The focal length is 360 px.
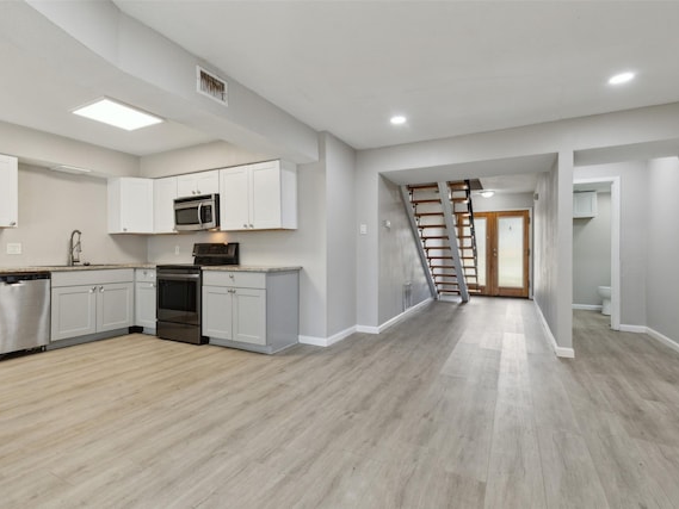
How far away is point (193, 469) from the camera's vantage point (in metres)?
1.82

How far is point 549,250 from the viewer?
185 inches

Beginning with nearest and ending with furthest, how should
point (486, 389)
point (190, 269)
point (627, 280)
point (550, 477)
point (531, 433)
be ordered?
point (550, 477), point (531, 433), point (486, 389), point (190, 269), point (627, 280)

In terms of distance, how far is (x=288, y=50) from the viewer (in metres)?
2.55

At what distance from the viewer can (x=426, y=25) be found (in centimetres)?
232

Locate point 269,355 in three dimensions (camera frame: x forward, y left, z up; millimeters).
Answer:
(3713, 733, -1046)

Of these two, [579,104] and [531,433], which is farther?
[579,104]

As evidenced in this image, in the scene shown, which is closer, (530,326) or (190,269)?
(190,269)

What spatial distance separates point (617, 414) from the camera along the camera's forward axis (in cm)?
253

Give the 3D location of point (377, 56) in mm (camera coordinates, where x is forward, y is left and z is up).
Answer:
(2648, -272, 1439)

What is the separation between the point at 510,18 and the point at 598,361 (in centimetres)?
322

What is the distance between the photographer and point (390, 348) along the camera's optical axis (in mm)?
4054

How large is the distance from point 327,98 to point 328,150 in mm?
919

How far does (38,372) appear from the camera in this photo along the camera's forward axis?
10.1 ft

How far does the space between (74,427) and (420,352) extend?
3.07 meters

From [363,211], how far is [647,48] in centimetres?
300

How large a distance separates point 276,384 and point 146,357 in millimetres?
1591

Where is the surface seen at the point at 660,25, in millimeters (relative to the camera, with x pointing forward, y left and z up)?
(2380, -2017, 1445)

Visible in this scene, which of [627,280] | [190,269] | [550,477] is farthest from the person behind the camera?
[627,280]

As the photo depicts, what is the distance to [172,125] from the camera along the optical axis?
3987mm

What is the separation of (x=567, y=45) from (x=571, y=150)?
154 cm

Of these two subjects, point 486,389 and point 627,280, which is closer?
point 486,389

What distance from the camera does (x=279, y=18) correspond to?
221 cm
